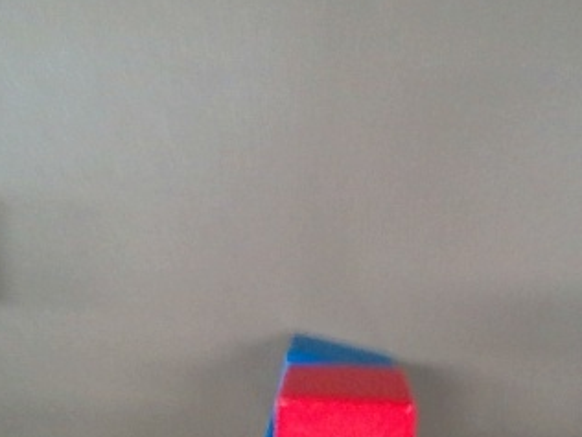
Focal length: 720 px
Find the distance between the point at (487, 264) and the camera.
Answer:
about 13.4 inches
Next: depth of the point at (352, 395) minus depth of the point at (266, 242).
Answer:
about -3.1 inches
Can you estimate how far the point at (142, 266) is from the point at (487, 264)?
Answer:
about 6.6 inches
